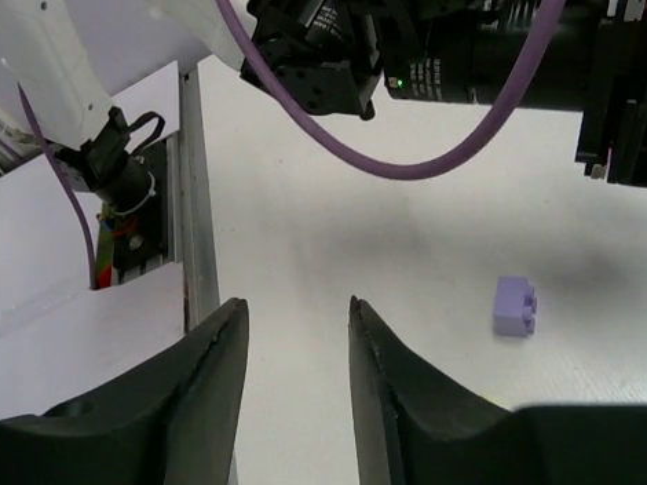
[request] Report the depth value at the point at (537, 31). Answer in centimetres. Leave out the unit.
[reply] 22.7
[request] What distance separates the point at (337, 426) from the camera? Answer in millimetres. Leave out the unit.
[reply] 400
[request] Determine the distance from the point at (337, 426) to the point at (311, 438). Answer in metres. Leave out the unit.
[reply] 0.022
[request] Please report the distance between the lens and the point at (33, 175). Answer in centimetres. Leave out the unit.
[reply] 85.0
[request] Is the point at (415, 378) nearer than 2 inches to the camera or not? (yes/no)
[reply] No
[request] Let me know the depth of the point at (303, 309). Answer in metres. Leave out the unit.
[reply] 0.478
